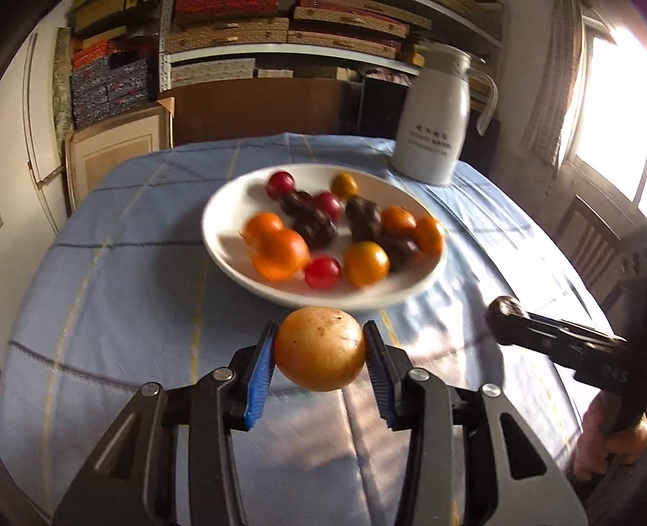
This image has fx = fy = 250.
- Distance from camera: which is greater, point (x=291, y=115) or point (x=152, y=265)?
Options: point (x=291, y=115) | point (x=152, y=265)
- point (x=291, y=115)
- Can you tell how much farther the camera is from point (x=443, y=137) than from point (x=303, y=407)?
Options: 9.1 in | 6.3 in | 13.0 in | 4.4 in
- 9.1 in
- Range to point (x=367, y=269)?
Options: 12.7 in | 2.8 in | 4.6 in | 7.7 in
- 7.7 in
